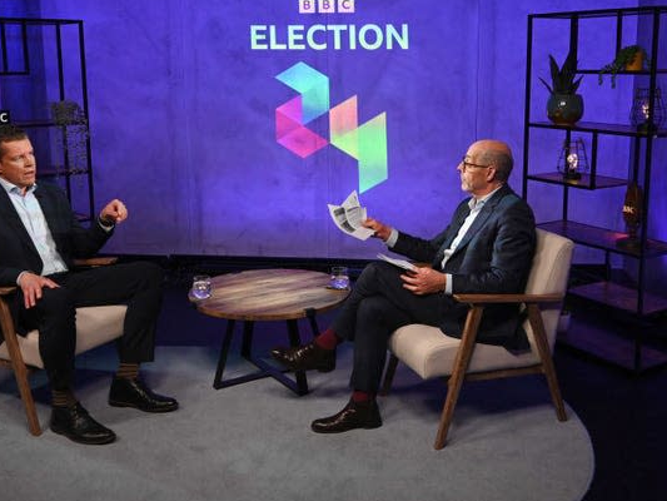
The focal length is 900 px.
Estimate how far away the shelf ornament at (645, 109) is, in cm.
441.0
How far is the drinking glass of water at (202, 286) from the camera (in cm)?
408.6
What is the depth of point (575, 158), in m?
4.730
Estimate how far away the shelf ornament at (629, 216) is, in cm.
444.5
